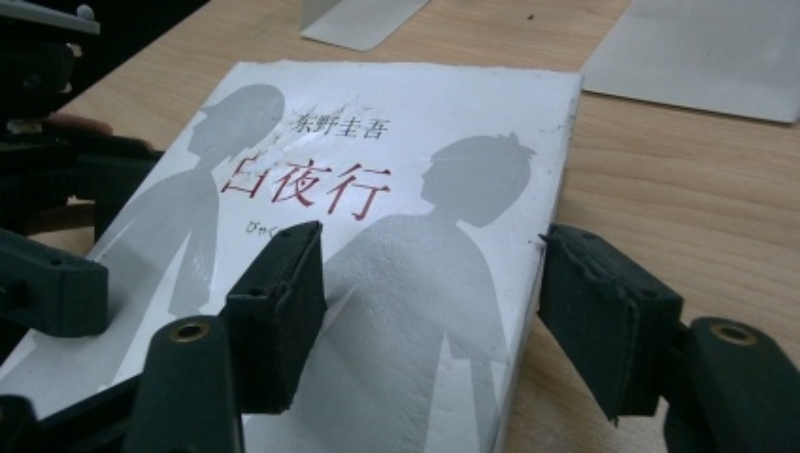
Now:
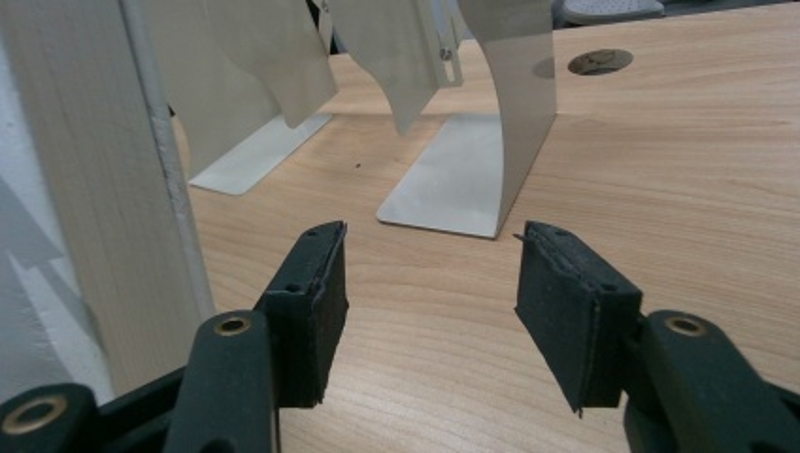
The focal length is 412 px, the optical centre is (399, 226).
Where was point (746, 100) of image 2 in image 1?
out of view
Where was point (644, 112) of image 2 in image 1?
out of view
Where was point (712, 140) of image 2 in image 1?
out of view
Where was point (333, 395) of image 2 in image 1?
hidden
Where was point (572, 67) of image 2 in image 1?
out of view
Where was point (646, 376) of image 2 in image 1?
on the gripper
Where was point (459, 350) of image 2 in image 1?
[750, 280]
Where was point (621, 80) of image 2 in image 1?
out of view
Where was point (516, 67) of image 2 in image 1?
out of view
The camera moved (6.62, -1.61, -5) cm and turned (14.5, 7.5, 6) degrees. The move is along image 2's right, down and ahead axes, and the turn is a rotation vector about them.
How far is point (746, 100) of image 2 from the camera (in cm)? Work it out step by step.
Same point in image 1: out of view, so can't triangulate
Estimated depth ≈ 24.3 cm
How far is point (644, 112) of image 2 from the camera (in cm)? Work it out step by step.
Same point in image 1: out of view, so can't triangulate
Estimated depth ≈ 26.5 cm
